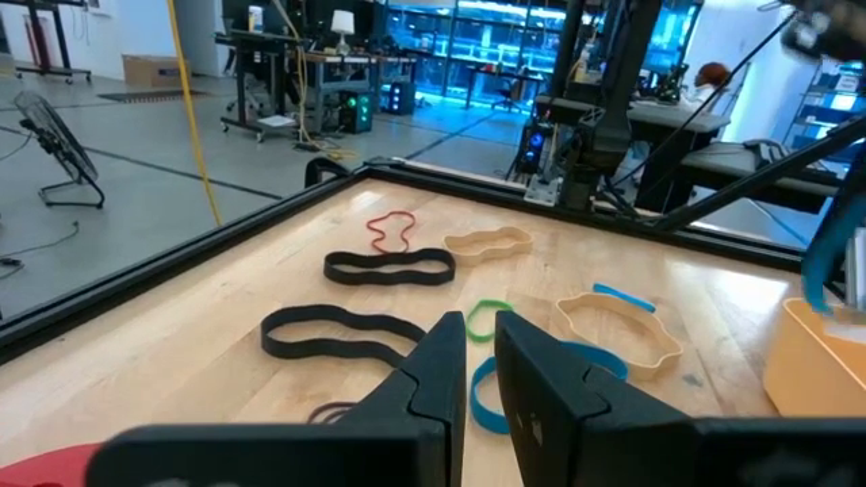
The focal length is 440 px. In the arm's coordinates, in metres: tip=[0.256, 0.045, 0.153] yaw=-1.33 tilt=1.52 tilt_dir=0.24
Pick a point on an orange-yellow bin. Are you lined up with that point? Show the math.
Orange-yellow bin: at (816, 363)
Spot straight below the gripper: below the image
Offset right in the image ≈ 0.278 m
Offset up in the image ≈ 0.162 m
Image right, in the arm's axes = (cos(yaw), sin(yaw)) = (cos(-1.33), sin(-1.33)) = (0.238, -0.971)
Image up, in the arm's axes = (-sin(yaw), cos(yaw)) = (0.971, 0.238)
Move = offset right × image right + offset up × image up = 0.278 × (0.238, -0.971) + 0.162 × (0.971, 0.238) = (0.223, -0.231) m
Target = tip + move = (0.256, 0.045) + (0.223, -0.231) = (0.479, -0.186) m
Length of the move = √(0.223² + (-0.231)²) = 0.321 m
Lined up (within 0.02 m)? 0.321 ≥ 0.02, so no
